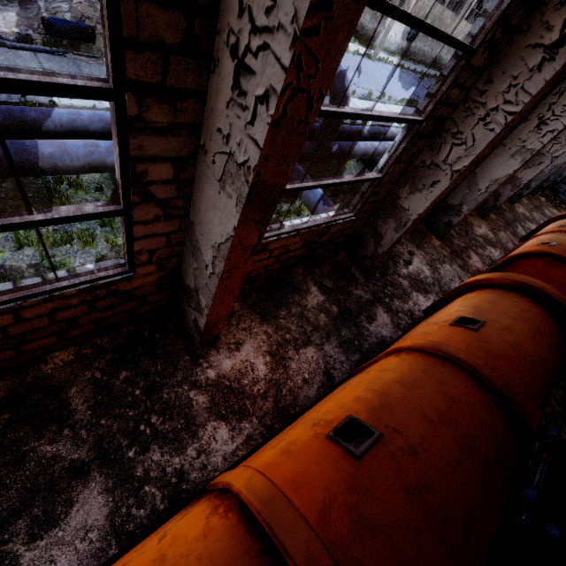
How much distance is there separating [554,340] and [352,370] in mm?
3356

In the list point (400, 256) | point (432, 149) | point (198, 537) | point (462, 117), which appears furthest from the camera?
point (400, 256)

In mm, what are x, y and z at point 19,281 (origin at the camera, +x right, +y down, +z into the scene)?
(-2789, -14, 3000)

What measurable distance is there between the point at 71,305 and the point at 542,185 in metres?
23.9

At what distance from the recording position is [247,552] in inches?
78.9

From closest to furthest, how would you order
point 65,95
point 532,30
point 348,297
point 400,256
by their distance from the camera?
point 65,95
point 532,30
point 348,297
point 400,256

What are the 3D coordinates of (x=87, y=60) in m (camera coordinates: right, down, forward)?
(-6.30, -7.15, 9.10)

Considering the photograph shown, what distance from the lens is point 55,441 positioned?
3420 mm

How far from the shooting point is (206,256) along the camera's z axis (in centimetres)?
322

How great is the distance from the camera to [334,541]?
6.77 ft

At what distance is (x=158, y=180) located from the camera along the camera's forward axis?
104 inches

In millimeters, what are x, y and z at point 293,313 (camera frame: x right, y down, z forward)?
(207, 622, 5766)

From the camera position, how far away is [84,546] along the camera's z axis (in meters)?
3.02

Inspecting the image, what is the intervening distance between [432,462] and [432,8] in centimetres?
4612

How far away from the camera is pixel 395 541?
7.05 feet

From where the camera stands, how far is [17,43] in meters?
8.12

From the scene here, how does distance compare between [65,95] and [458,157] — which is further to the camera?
[458,157]

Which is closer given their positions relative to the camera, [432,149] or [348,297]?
[432,149]

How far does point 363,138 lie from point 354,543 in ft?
40.5

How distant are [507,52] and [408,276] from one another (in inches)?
195

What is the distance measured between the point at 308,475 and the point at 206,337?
2530 millimetres

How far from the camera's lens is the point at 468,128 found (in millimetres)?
4773

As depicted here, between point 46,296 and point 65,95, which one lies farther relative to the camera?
point 46,296
